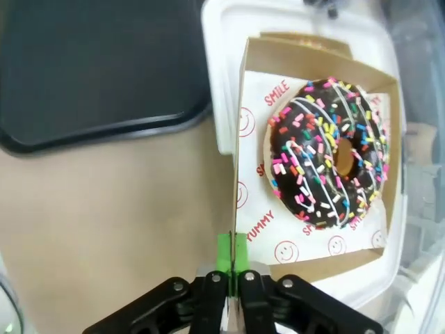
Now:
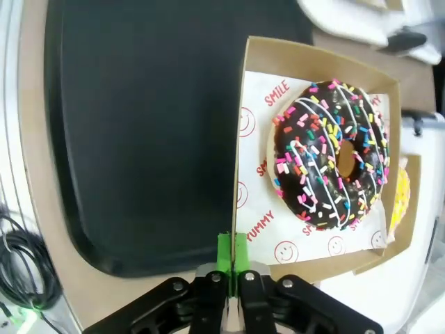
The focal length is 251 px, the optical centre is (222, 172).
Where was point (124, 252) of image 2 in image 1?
[31, 138]
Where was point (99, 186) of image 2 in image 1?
[21, 78]
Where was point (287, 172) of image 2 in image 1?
moved
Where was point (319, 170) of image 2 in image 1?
moved
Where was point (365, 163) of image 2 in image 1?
moved
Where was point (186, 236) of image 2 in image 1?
[84, 117]
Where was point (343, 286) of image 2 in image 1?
hidden
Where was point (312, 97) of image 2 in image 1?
moved
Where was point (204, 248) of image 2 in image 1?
[100, 129]
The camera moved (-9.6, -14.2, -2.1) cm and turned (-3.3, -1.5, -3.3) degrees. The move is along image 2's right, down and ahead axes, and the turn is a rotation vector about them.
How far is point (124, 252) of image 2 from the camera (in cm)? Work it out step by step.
Match in image 1: (31, 138)
Lens distortion: too large to triangulate
Depth: about 23.5 cm
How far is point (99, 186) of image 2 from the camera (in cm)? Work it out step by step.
Match in image 1: (21, 78)
Lens distortion: too large to triangulate
Depth: about 22.0 cm
